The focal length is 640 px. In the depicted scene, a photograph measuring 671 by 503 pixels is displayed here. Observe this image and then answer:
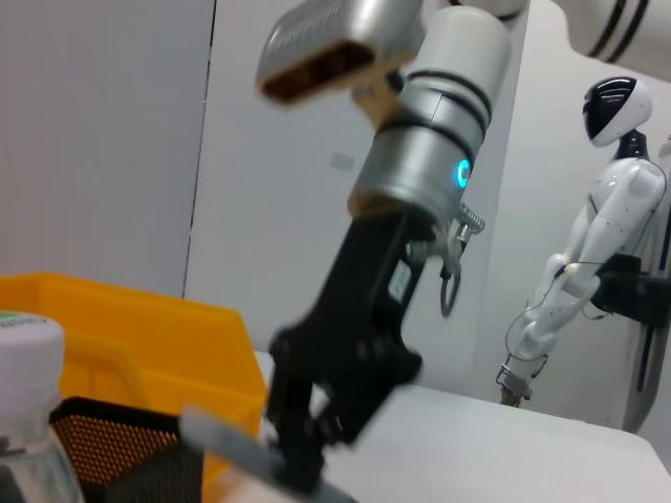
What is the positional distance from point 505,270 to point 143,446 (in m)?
2.340

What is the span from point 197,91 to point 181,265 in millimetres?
232

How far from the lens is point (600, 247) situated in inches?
69.43

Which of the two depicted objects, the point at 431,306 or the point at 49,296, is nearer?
the point at 49,296

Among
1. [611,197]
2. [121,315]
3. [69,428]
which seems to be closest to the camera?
[69,428]

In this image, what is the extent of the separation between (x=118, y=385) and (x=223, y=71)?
0.580 m

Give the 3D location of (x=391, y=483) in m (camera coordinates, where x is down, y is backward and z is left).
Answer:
(0.180, -0.505, -0.050)

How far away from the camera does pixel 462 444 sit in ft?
1.994

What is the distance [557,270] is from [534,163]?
0.594m

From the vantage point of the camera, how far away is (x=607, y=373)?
247.7 cm

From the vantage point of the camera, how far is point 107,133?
0.673 meters

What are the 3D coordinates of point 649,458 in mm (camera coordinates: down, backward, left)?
(202, -638, -318)

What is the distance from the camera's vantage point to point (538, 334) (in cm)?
184.8

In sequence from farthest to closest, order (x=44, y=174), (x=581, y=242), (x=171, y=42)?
(x=581, y=242), (x=171, y=42), (x=44, y=174)

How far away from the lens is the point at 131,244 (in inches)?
29.34

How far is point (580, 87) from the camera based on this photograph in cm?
238.4

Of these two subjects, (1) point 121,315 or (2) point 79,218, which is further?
(2) point 79,218

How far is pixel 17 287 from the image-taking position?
1.657ft

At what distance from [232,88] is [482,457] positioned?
0.554 m

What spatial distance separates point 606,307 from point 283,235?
133.9 cm

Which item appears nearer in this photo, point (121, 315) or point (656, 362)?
point (121, 315)

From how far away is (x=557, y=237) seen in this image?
8.076 ft

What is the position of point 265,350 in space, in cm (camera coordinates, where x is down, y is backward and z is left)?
(12.9, -85.6, 8.4)
